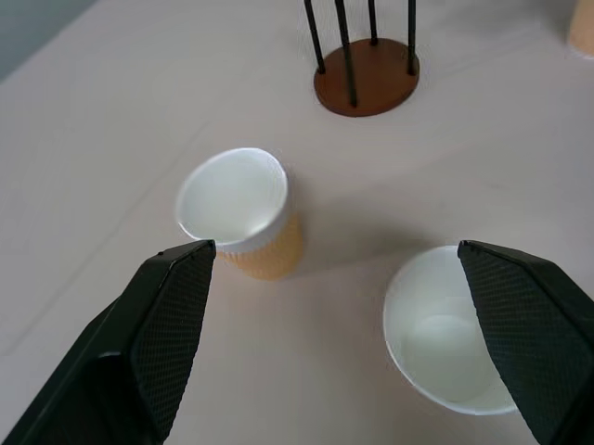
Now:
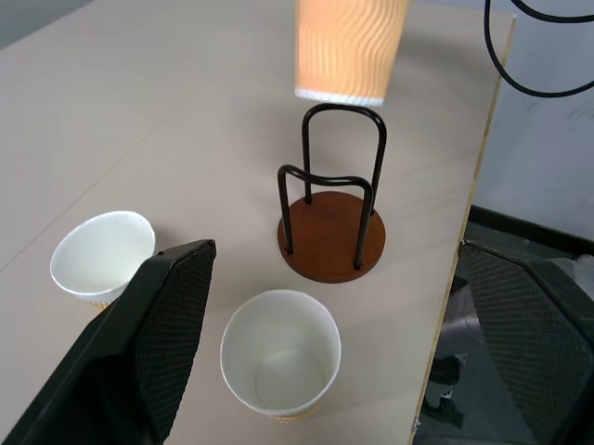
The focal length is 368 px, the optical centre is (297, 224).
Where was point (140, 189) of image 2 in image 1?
[255, 128]
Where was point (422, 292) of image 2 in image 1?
out of view
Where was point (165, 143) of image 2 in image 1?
[277, 75]
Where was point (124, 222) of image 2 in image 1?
[246, 162]
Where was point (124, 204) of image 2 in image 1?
[240, 145]
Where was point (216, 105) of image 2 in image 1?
[331, 25]
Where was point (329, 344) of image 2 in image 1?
hidden
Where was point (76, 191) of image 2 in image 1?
[191, 134]
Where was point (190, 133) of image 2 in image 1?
[304, 62]
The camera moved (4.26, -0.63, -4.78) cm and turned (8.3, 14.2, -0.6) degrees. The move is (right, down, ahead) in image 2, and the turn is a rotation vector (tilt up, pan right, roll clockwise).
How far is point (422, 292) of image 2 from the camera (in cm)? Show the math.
Same point in image 1: out of view, so can't triangulate
Estimated depth ≈ 32.3 cm
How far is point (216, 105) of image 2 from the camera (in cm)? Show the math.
Same point in image 1: (331, 25)
Lens distortion: small
Without the rotation = (331, 25) rotated by (-8.3, -14.2, 0.6) degrees = (242, 88)
Shift in x = 242 − 216 = 26 px
Pixels from centre = 242 − 297 = -55 px
Depth = (focal length × move right − pixels from centre × move ahead) ÷ shift = (368 × 4.26 − (-55) × (-4.78)) ÷ 26 = (1567.68 − 262.9) ÷ 26 = 1304.78 ÷ 26 = 50.2 cm
